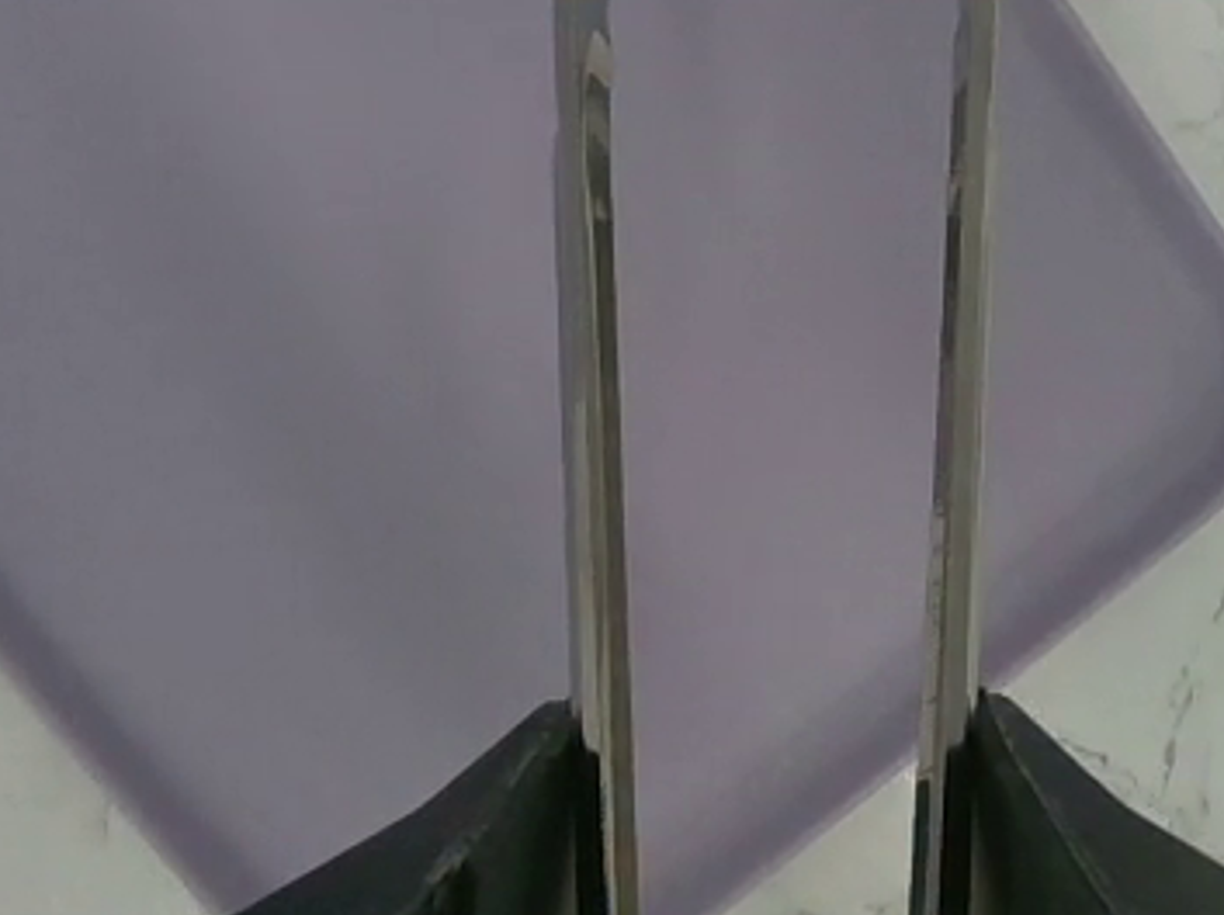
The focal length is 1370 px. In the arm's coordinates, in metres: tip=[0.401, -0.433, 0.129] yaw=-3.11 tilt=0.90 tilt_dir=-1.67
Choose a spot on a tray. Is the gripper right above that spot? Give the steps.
Tray: pixel (109, 244)
Where the gripper would land: (685, 668)
Offset right in the picture ≈ -0.101 m
Offset up in the picture ≈ 0.076 m
Picture right, in the arm's axes = (cos(yaw), sin(yaw)) = (cos(-3.11), sin(-3.11)) = (-1.000, -0.032)
Picture up, in the arm's axes = (-sin(yaw), cos(yaw)) = (0.032, -1.000)
Move = offset right × picture right + offset up × picture up = -0.101 × (-1.000, -0.032) + 0.076 × (0.032, -1.000) = (0.103, -0.073) m
Target = tip + move = (0.401, -0.433) + (0.103, -0.073) = (0.504, -0.506) m
Length of the move = √(0.103² + (-0.073)²) = 0.126 m
Lined up (within 0.02 m)? 0.126 ≥ 0.02, so no
